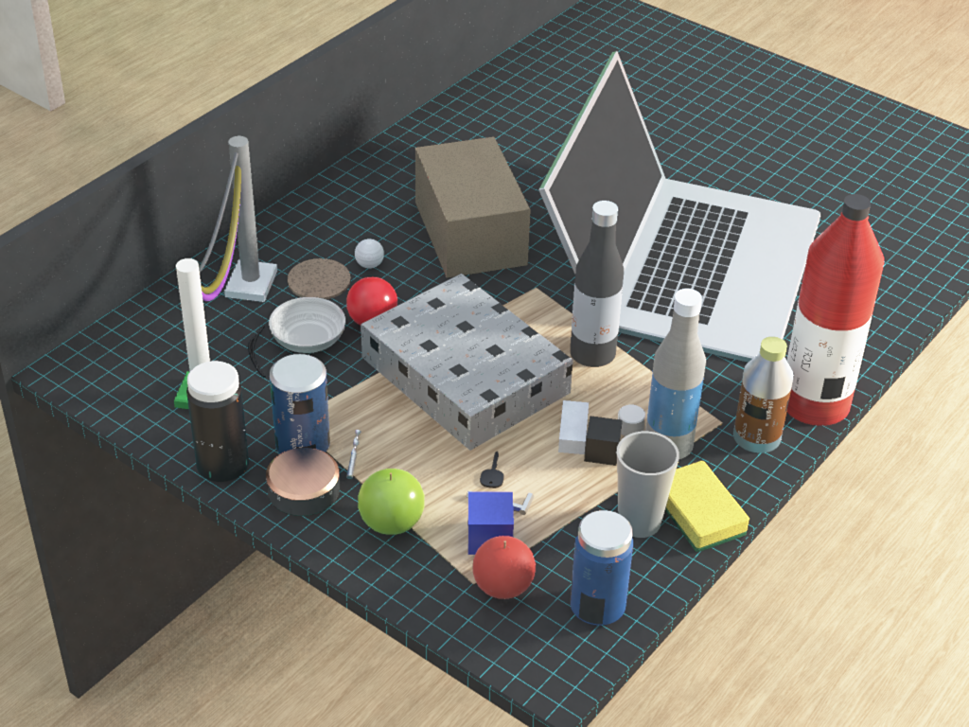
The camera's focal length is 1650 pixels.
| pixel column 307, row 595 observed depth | 2.7 m |
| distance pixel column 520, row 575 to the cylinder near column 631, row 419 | 0.3 m |
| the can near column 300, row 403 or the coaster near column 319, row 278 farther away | The coaster |
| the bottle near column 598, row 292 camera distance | 2.0 m |
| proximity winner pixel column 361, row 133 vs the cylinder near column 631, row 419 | The cylinder near column 631, row 419 |
